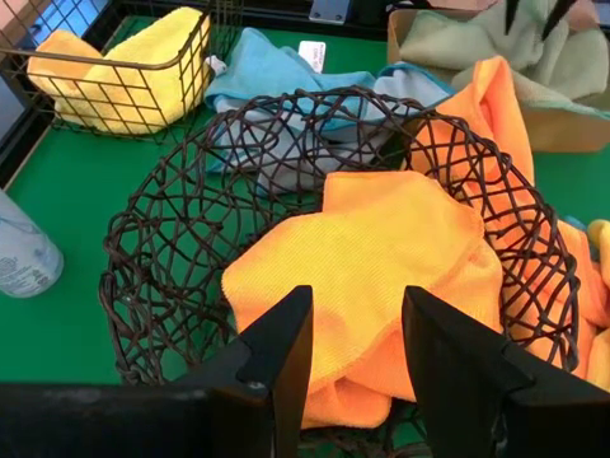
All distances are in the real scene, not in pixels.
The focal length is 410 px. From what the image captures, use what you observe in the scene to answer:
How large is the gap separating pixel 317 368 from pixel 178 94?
0.349 m

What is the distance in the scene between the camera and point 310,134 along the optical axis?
391 millimetres

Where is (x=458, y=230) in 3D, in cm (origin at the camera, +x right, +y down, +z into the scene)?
(9.6, 0.1, 25.7)

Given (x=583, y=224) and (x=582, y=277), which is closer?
(x=582, y=277)

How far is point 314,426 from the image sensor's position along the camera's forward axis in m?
0.291

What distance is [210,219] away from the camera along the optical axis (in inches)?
16.22

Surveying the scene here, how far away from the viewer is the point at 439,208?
265mm

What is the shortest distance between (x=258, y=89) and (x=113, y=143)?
0.181 metres

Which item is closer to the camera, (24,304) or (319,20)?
(24,304)

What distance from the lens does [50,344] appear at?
0.346 metres

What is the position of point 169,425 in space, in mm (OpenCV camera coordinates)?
(-12, 17, 36)

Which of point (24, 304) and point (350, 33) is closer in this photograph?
point (24, 304)

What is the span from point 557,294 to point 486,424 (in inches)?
10.00

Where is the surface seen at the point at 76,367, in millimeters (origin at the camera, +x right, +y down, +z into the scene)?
(-187, 113, 336)

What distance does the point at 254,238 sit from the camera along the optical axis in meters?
0.391

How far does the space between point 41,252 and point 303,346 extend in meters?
0.349

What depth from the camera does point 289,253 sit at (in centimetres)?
25.1

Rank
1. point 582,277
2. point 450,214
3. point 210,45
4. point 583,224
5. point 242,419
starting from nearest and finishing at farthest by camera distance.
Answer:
point 242,419, point 450,214, point 582,277, point 583,224, point 210,45

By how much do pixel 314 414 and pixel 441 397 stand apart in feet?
0.699

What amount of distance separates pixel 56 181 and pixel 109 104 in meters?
0.101

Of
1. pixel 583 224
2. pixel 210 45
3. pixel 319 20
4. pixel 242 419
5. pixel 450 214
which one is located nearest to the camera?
pixel 242 419

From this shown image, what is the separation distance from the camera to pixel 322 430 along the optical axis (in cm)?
29.8

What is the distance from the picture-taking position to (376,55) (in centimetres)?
56.0
